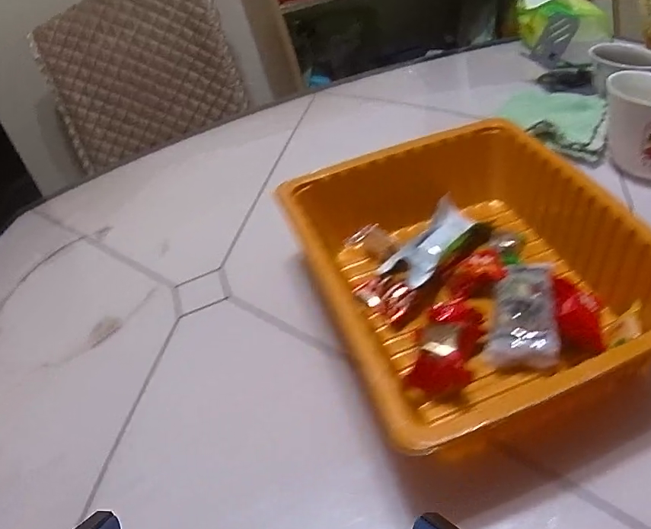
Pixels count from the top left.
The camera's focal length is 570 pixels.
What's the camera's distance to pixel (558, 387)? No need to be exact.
255 mm
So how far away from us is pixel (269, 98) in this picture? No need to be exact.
1608 mm
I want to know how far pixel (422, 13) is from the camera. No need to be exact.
1539 mm
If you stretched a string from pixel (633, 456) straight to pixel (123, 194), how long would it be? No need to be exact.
624 mm
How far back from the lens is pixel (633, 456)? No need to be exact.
284 mm
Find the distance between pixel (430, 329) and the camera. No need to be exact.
349 mm
